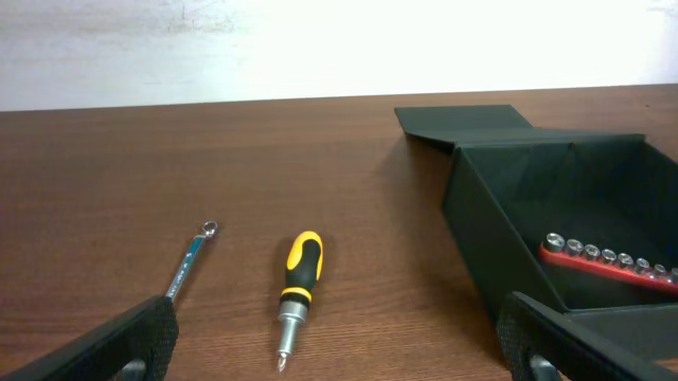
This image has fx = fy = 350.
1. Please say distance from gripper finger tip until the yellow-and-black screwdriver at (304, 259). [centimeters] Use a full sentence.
Measured at the fingertips, my distance to the yellow-and-black screwdriver is 19.7 centimetres.
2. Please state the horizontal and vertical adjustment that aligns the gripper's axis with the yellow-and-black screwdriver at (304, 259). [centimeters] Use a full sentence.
In the end effector's frame, pointing the fingers straight at the yellow-and-black screwdriver at (304, 259) calls for a shift of 2.9 centimetres to the left and 10.6 centimetres down.
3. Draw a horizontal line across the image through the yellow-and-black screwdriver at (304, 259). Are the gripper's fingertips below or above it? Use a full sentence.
In the image, the gripper's fingertips are below the yellow-and-black screwdriver at (304, 259).
